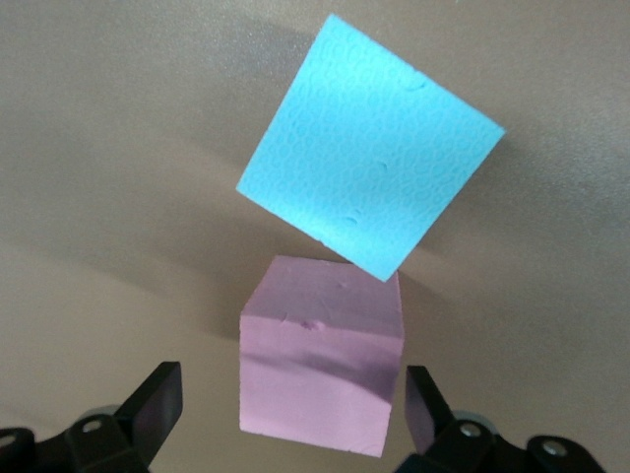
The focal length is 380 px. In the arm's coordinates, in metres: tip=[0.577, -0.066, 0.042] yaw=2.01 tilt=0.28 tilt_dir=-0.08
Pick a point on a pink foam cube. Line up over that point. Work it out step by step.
Pink foam cube: pixel (321, 360)
Where the gripper would land: (294, 384)
Error right in the image ≈ 0.014 m
Error up in the image ≈ 0.021 m
Image right, in the arm's axes = (cos(yaw), sin(yaw)) = (cos(2.01), sin(2.01)) = (-0.425, 0.905)
Image up, in the arm's axes = (-sin(yaw), cos(yaw)) = (-0.905, -0.425)
Move = error right · image right + error up · image up = 0.014 · (-0.425, 0.905) + 0.021 · (-0.905, -0.425) = (-0.025, 0.004) m
New position = tip + move = (0.577, -0.066) + (-0.025, 0.004) = (0.552, -0.062) m
Distance to move = √((-0.025)² + 0.004²) = 0.025 m
Already lined up (within 0.02 m)? 0.025 ≥ 0.02, so no
